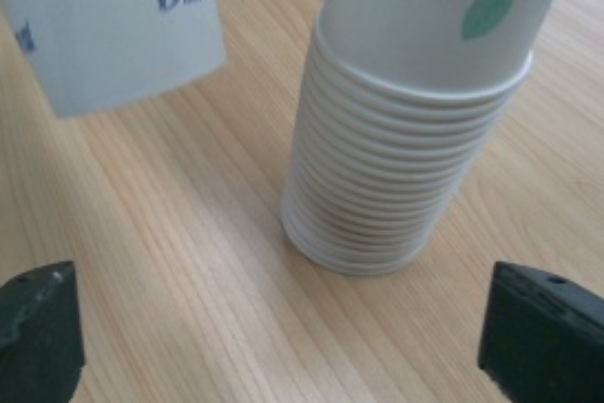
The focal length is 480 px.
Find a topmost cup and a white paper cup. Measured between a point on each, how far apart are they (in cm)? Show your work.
Topmost cup: at (439, 40), depth ≈ 13.1 cm
White paper cup: at (116, 45), depth ≈ 12.2 cm
Offset across the image ≈ 8.6 cm
Depth offset = 13.1 - 12.2 = 0.9 cm
Total distance = √(offset across the image² + depth offset²) = √(8.6² + 0.9²) = 8.6 cm
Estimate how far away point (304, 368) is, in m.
0.196
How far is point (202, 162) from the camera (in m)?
0.261
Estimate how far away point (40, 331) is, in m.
0.078
